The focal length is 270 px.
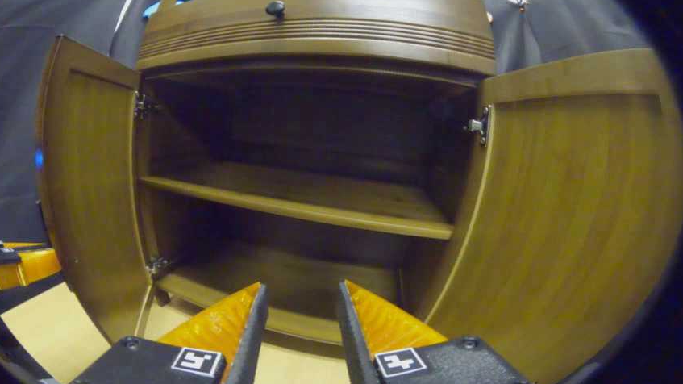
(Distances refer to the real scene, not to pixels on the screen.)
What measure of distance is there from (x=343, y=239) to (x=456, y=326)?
438 millimetres

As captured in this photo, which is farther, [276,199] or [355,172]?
[355,172]

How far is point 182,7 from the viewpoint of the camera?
0.257 metres

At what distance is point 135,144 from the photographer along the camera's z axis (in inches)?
13.12

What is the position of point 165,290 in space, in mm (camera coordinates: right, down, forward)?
(-375, 253, 432)

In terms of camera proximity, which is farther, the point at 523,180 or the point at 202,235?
the point at 202,235

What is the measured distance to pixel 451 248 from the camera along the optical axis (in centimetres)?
33.7

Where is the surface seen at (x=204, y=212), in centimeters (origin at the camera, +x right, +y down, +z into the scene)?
(-35.1, 6.3, 59.7)

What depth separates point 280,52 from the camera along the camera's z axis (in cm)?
27.1

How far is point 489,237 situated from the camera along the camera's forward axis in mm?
255

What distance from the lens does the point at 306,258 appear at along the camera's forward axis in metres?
0.680

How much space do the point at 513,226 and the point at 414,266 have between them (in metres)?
0.341

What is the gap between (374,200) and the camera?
42.5 centimetres

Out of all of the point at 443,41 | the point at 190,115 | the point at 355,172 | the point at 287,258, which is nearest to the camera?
the point at 443,41

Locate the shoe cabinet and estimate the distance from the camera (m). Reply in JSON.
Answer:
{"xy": [317, 27], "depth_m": 0.260}

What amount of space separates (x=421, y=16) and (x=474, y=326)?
420mm

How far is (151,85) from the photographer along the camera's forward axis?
1.069 feet

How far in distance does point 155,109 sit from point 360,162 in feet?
1.458
